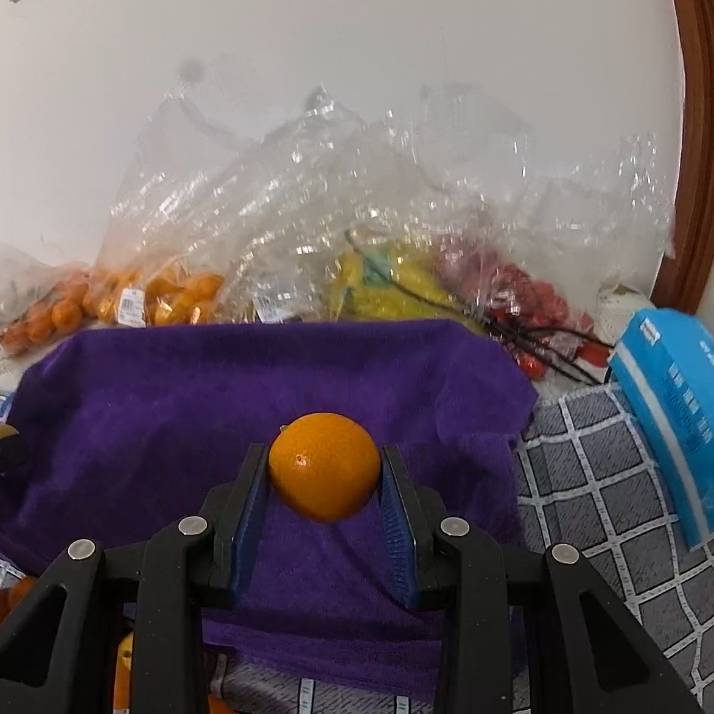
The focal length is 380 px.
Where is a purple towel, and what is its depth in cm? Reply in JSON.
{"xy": [132, 422], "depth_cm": 25.0}
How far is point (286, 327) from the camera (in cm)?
26.7
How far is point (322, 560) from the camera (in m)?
0.17
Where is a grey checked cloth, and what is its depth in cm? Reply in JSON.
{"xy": [585, 441], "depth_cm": 19.2}
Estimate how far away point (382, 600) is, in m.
0.14
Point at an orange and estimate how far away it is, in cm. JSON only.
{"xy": [324, 461], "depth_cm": 10.2}
